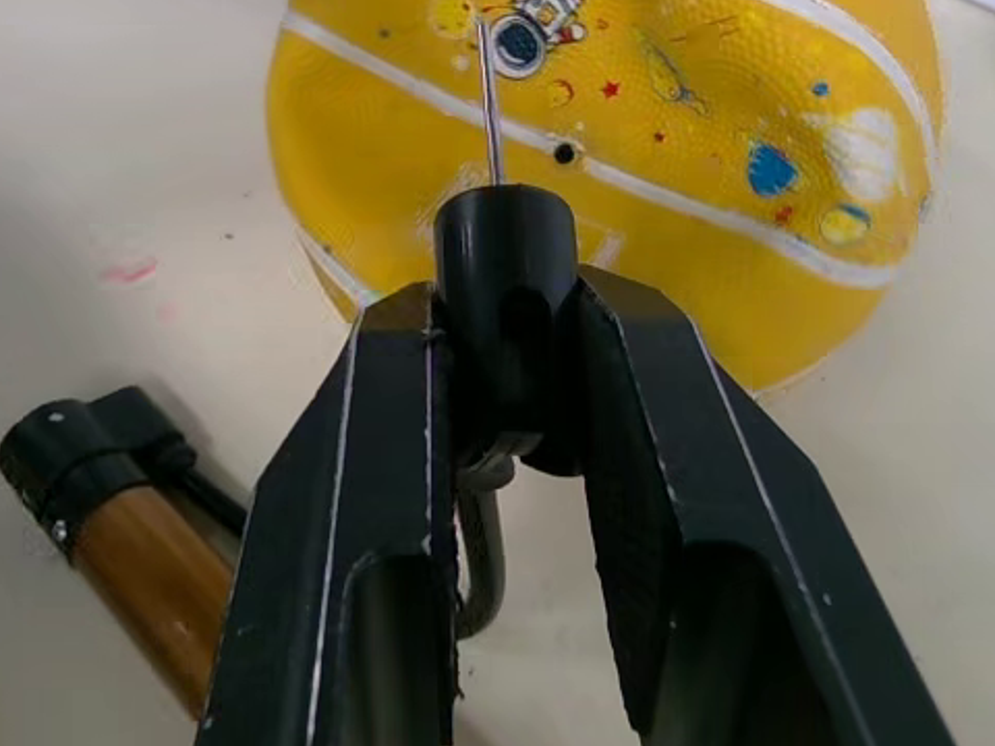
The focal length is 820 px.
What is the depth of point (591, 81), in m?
0.210
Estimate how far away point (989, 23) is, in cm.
38.4
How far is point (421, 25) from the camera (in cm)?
21.5
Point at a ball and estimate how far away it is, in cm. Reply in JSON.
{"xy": [707, 23], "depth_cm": 18.2}
